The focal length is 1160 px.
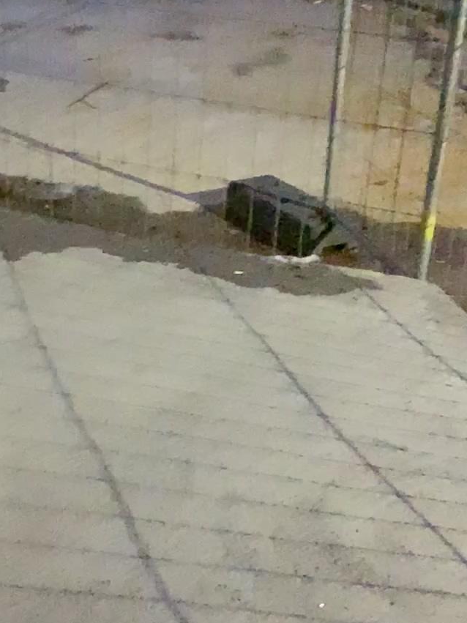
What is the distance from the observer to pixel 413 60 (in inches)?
162

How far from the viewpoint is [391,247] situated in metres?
4.20

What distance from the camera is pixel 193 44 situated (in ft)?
13.5

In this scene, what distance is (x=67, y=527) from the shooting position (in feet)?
8.31

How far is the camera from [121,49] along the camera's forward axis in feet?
13.9

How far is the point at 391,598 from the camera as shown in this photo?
2347 mm

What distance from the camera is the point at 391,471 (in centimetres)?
282

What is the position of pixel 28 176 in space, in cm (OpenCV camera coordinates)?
(-82, -55, 462)

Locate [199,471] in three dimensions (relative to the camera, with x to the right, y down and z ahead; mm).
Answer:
(-83, 384, 2782)

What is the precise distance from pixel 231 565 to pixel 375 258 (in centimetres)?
198

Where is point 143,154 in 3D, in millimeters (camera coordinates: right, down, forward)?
(-334, -590, 4341)

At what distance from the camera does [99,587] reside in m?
2.34

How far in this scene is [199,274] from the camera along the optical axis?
13.2ft
